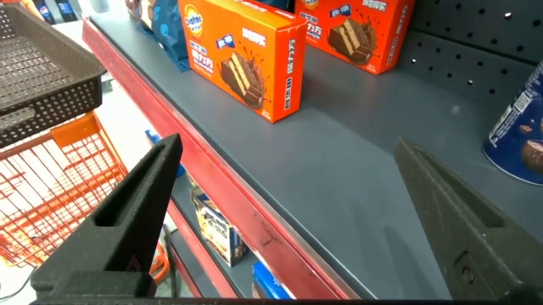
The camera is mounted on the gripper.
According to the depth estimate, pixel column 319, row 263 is 0.22 m from the camera.
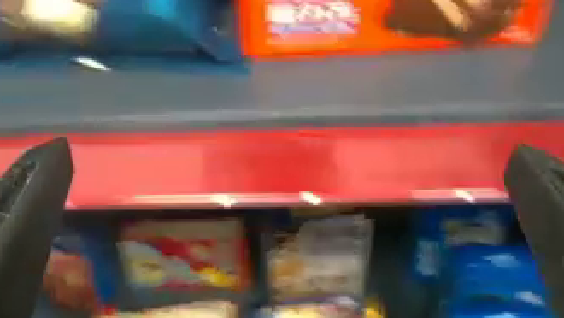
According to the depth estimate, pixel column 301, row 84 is 0.32 m from the camera.
